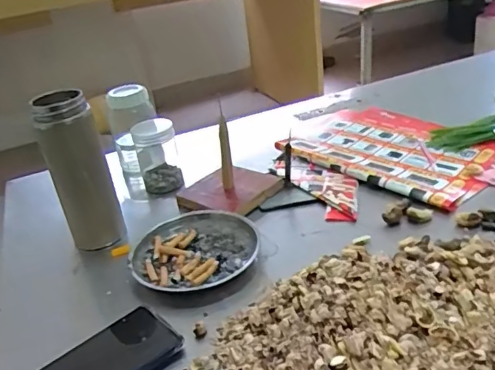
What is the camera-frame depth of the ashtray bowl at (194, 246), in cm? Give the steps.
Edges: (129, 267), (259, 235)
Physical size across the line of sight ~ 15.4 cm
Size in pixels = sqrt((259 - 129)**2 + (267 - 235)**2) = 134 px
Focal length ~ 510 px
Distance = focal length * physical size / size in pixels = 510 * 15.4 / 134 = 58.6 cm
